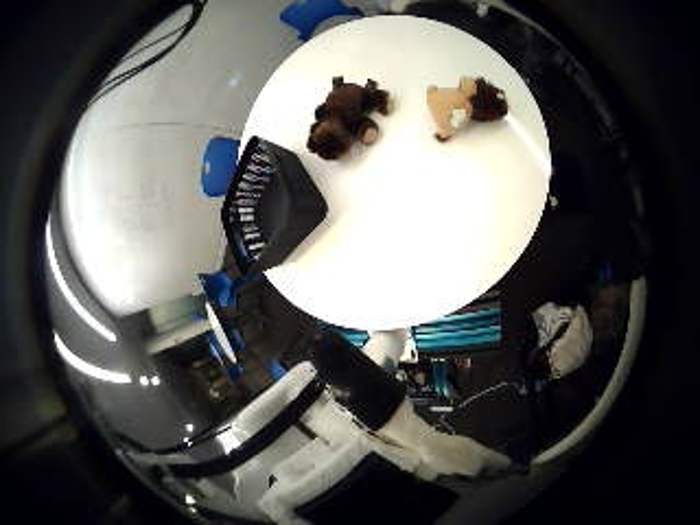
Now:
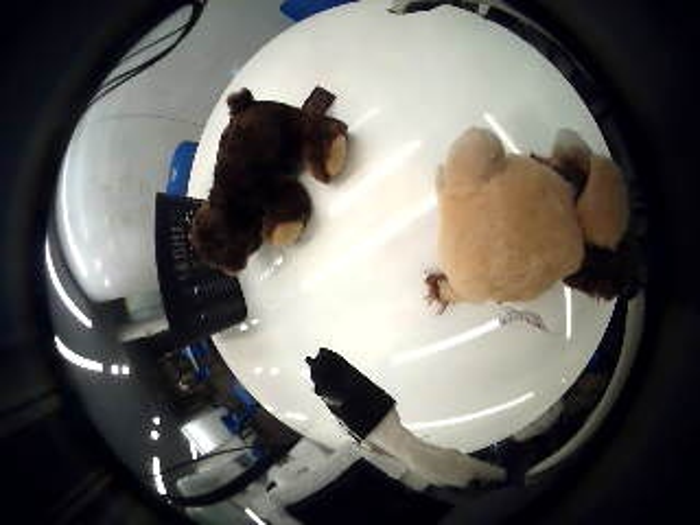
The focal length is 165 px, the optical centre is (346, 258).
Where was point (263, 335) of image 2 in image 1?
[343, 220]
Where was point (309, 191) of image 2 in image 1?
[375, 120]
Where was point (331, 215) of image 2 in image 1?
[388, 128]
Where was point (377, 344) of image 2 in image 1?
[423, 176]
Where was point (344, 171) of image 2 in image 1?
[391, 111]
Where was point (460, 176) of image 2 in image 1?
[429, 94]
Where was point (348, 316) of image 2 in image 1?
[405, 167]
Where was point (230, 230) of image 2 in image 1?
[344, 131]
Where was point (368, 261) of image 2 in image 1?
[409, 140]
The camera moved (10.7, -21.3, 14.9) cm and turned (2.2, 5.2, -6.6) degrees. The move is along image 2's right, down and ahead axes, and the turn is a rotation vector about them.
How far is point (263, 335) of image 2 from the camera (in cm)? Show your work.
In image 1: (343, 220)
Lens distortion: too large to triangulate
Depth by eye ~ 24.9 cm
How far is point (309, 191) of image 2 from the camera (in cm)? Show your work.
In image 1: (375, 120)
Lens distortion: too large to triangulate
Depth by eye ~ 16.5 cm
